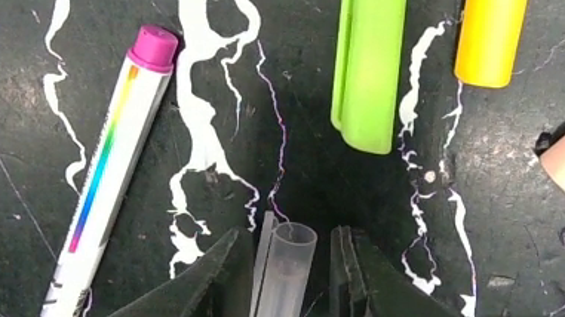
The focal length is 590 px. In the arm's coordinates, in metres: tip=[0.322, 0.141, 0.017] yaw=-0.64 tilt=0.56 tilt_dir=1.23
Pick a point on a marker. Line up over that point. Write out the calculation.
Marker: at (141, 80)
Going straight down, the gripper lands at: (292, 234)
Offset right in the image: about -0.033 m
Offset up in the image: about 0.040 m
Image right, in the arm's axes = (cos(yaw), sin(yaw)) = (cos(-0.64), sin(-0.64)) = (0.802, -0.597)
Image up, in the arm's axes = (-sin(yaw), cos(yaw)) = (0.597, 0.802)
Move = offset right * image right + offset up * image up = -0.033 * (0.802, -0.597) + 0.040 * (0.597, 0.802) = (-0.003, 0.052) m
Target = tip + move = (0.322, 0.141) + (-0.003, 0.052) = (0.319, 0.193) m
Length of the move = sqrt((-0.003)^2 + 0.052^2) = 0.052 m
Lined up before the move (within 0.02 m)? 0.052 >= 0.02, so no
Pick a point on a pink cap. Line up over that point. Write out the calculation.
Pink cap: at (154, 46)
Going straight down, the gripper lands at: (292, 234)
Offset right in the image: about -0.029 m
Offset up in the image: about 0.048 m
Image right, in the arm's axes = (cos(yaw), sin(yaw)) = (cos(-0.64), sin(-0.64)) = (0.802, -0.597)
Image up, in the arm's axes = (-sin(yaw), cos(yaw)) = (0.597, 0.802)
Move = offset right * image right + offset up * image up = -0.029 * (0.802, -0.597) + 0.048 * (0.597, 0.802) = (0.005, 0.056) m
Target = tip + move = (0.322, 0.141) + (0.005, 0.056) = (0.327, 0.197) m
Length of the move = sqrt(0.005^2 + 0.056^2) = 0.056 m
Lined up before the move (within 0.02 m)? 0.056 >= 0.02, so no
